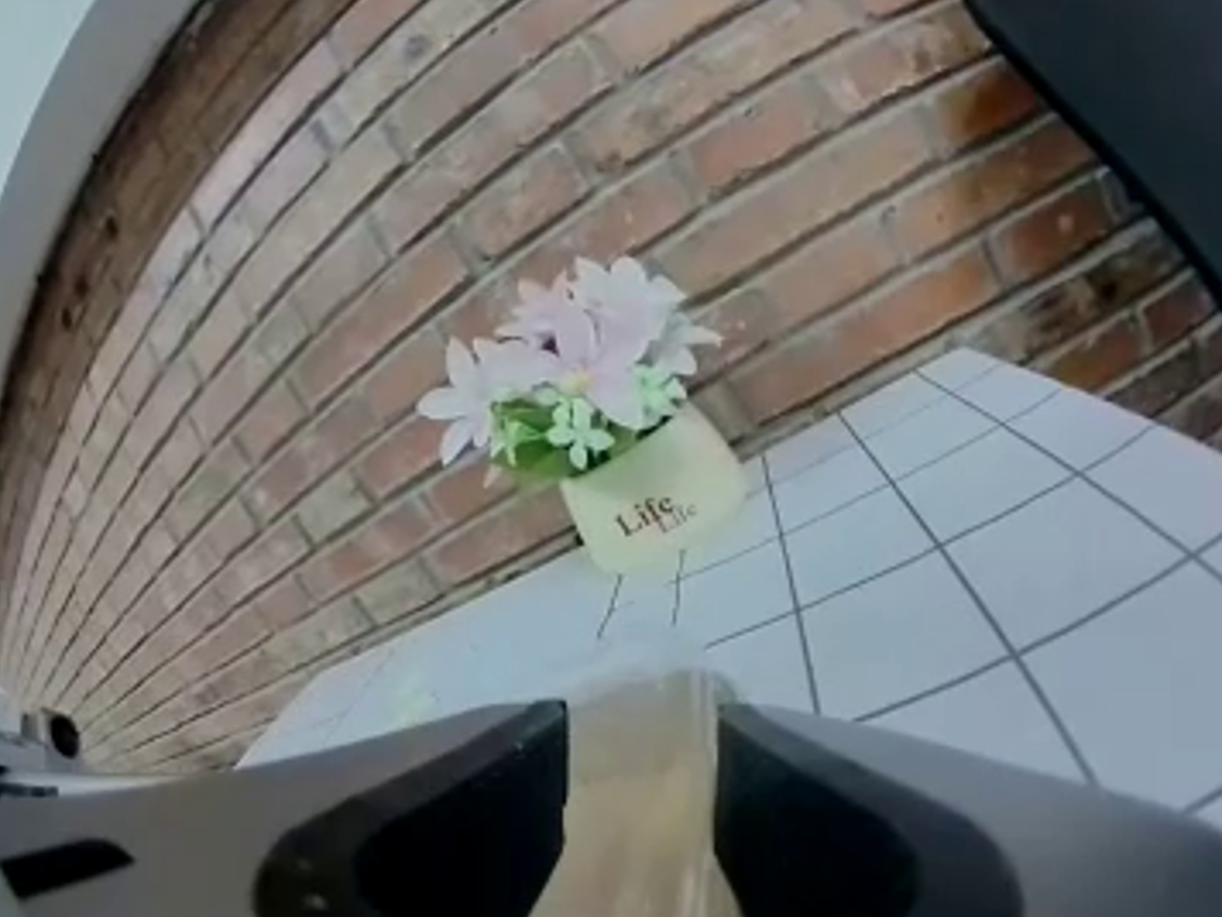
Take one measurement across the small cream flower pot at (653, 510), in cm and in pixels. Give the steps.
Real span ≈ 11.6 cm
Opposite edges: (584, 541), (733, 454)
Apparent span = √((733 - 584)² + (541 - 454)²) = 173 px
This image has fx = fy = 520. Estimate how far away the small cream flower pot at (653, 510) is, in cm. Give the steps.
Distance from the camera = focal length · real span / apparent span = 520 · 11.6 / 173 = 34.9 cm
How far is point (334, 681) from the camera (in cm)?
53.2
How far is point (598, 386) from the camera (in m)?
0.267
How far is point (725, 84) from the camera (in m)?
0.344
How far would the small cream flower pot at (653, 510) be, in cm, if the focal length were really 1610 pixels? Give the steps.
Distance from the camera = focal length · real span / apparent span = 1610 · 11.6 / 173 = 108.0 cm
